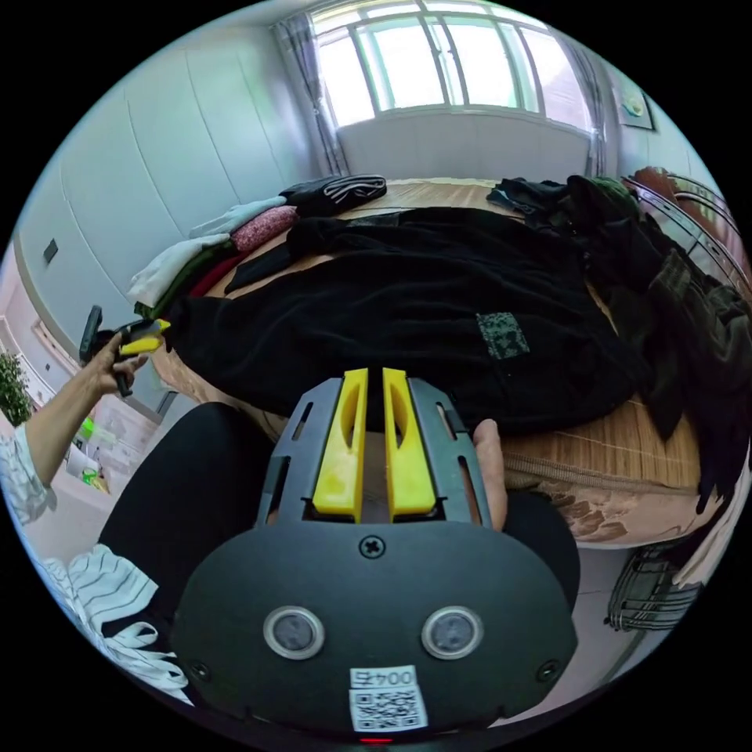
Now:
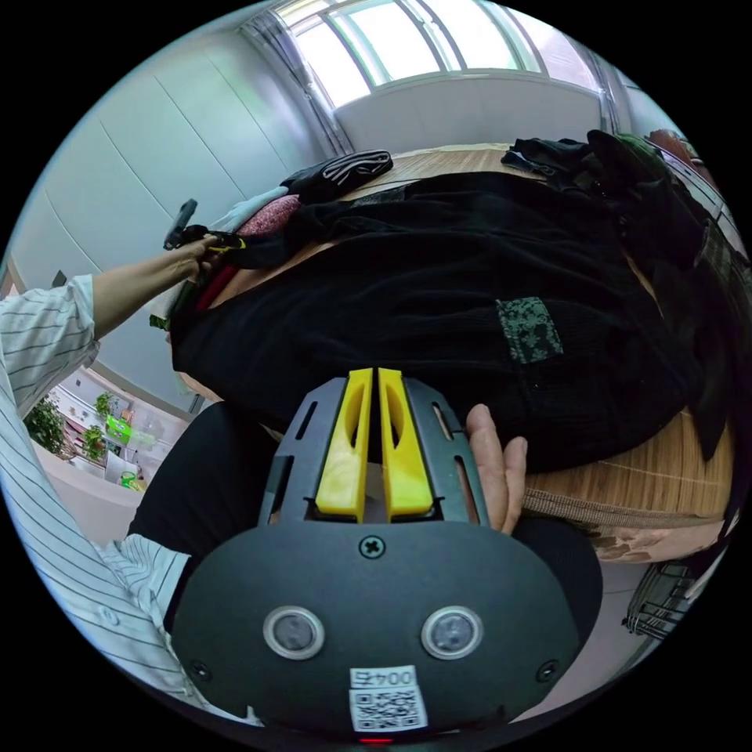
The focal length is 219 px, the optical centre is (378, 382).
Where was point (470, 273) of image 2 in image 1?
[455, 291]
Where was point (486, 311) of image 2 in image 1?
[468, 321]
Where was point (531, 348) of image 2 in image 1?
[504, 348]
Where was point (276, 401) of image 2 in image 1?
[280, 385]
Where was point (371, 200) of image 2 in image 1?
[367, 221]
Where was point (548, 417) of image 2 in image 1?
[519, 396]
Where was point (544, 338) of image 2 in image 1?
[514, 341]
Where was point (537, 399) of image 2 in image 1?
[510, 384]
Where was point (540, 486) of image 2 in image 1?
[517, 451]
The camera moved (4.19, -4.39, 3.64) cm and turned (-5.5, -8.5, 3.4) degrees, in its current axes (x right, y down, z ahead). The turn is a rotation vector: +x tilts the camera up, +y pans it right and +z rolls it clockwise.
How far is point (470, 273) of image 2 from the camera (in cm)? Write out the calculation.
Same point in image 1: (455, 291)
Lens distortion: too large to triangulate
Depth ~ 25.9 cm
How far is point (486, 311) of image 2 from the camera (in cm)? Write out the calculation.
Same point in image 1: (468, 321)
Lens distortion: too large to triangulate
Depth ~ 22.9 cm
